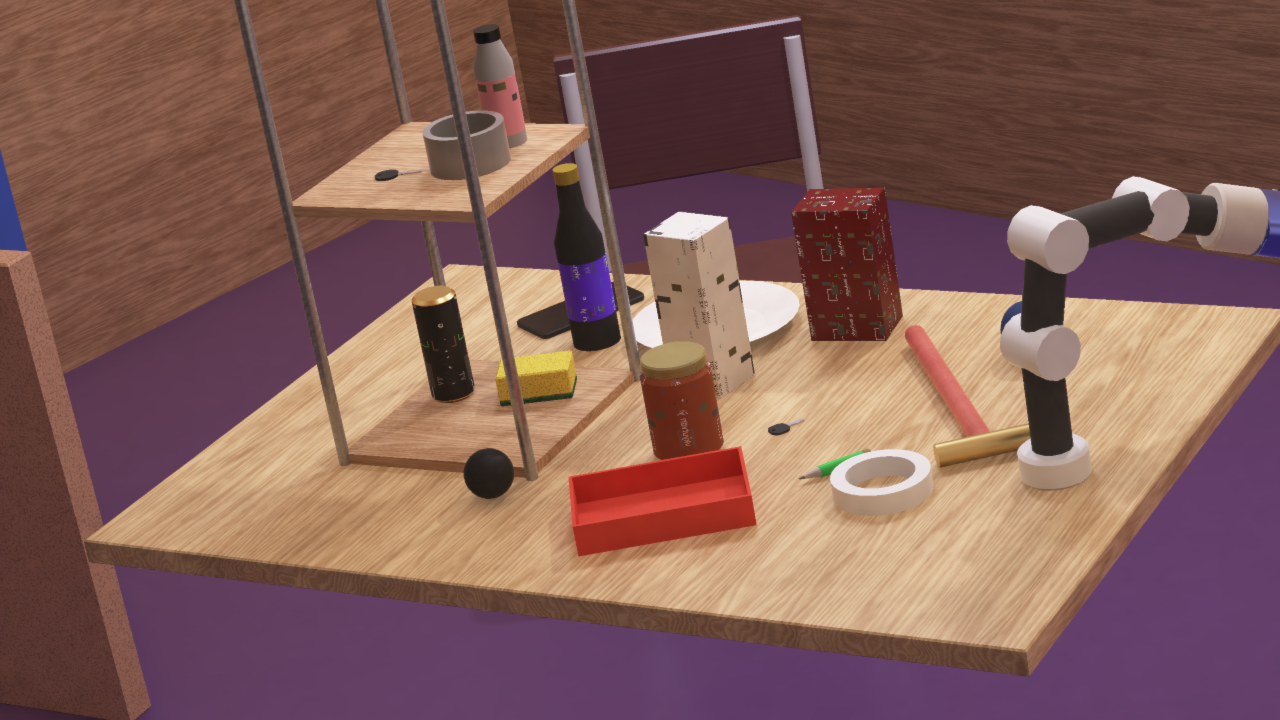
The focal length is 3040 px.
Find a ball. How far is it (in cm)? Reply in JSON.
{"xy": [488, 473], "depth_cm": 336.9}
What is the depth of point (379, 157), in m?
3.53
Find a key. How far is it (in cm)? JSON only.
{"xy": [392, 174], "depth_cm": 345.7}
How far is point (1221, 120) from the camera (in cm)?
588.1
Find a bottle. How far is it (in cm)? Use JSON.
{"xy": [583, 267], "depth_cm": 369.5}
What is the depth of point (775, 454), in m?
3.38
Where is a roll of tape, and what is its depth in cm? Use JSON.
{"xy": [482, 141], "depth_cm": 339.7}
